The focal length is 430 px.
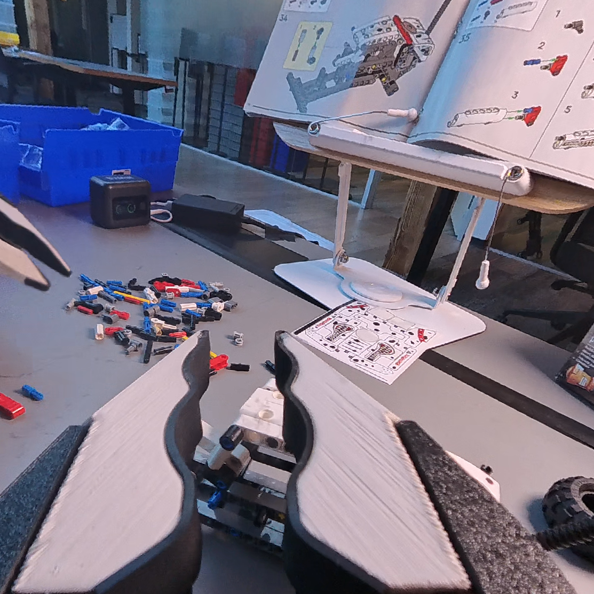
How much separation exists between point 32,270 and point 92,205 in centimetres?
33.8

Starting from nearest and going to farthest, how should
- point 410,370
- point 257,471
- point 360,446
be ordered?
point 360,446 < point 257,471 < point 410,370

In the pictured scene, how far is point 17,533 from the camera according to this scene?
0.06m

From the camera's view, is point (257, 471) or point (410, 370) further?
point (410, 370)

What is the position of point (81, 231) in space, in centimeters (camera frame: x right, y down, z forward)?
(-28.7, -8.4, 56.9)

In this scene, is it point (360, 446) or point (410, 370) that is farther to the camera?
point (410, 370)

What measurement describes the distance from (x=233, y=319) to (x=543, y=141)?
29.3 cm

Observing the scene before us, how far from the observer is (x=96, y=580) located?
54 millimetres

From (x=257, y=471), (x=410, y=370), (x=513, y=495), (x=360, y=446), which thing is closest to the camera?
(x=360, y=446)

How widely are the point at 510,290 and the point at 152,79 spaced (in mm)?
2919

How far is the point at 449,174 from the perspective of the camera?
0.42m

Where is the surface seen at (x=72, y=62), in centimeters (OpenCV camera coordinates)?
(-163.9, -165.1, 332.2)

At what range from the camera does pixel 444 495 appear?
0.08m

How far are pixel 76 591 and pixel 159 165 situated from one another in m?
0.82

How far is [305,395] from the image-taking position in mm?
102

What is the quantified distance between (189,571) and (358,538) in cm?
2.9

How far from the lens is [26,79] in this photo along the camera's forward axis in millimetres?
3414

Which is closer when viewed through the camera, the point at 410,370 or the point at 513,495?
the point at 513,495

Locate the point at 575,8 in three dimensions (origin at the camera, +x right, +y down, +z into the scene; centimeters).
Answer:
(20.8, -21.2, 40.8)

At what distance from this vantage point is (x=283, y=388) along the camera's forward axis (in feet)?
0.40

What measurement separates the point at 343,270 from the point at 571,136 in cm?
26.8

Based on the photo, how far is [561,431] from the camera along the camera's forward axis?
36.3 centimetres

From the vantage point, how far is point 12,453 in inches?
8.73
